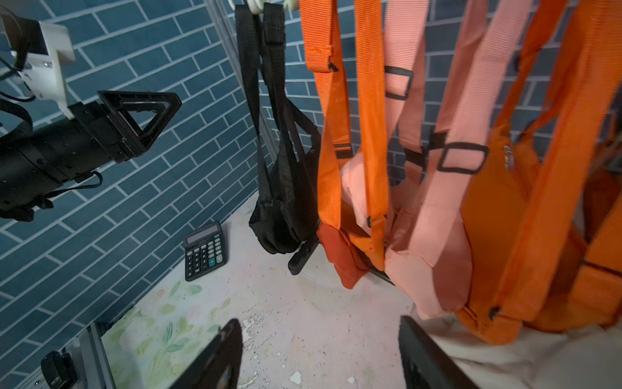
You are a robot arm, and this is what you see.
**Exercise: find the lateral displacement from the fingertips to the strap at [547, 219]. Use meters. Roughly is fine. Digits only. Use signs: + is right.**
0.19

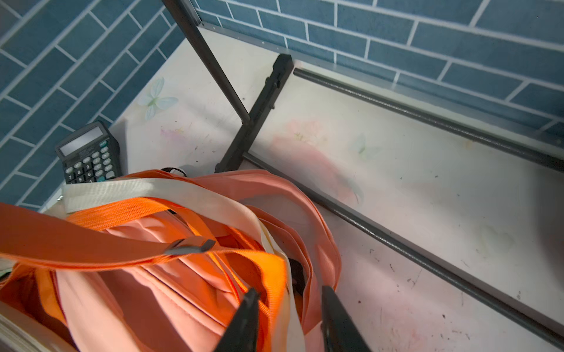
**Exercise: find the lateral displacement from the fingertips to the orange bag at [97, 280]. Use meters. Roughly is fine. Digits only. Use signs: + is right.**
-0.17

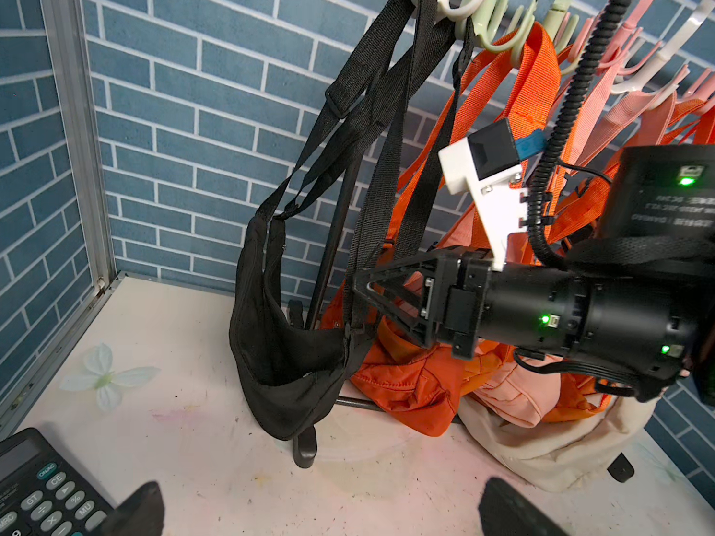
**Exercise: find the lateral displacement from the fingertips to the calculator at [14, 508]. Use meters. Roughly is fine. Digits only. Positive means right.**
-0.29

